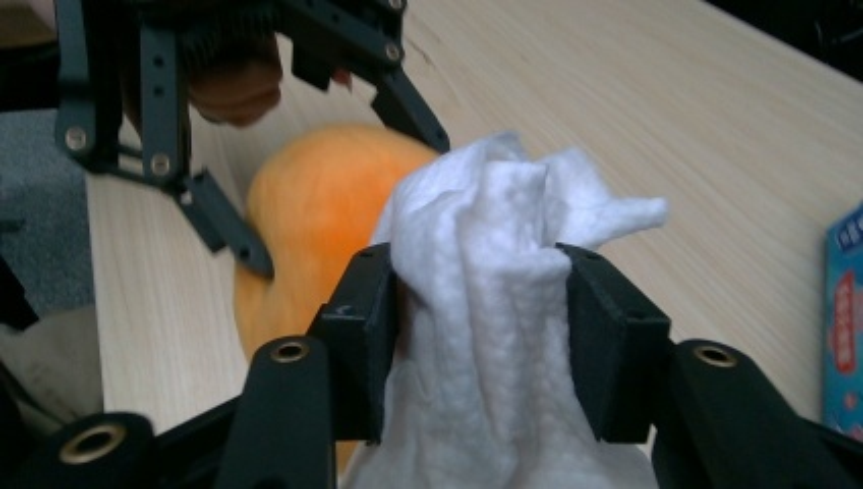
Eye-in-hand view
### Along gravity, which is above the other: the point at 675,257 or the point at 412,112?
point at 412,112

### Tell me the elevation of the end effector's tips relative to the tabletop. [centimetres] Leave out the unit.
10.9

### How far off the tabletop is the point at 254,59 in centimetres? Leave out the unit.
10.2

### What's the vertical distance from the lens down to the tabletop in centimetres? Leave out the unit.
20.1

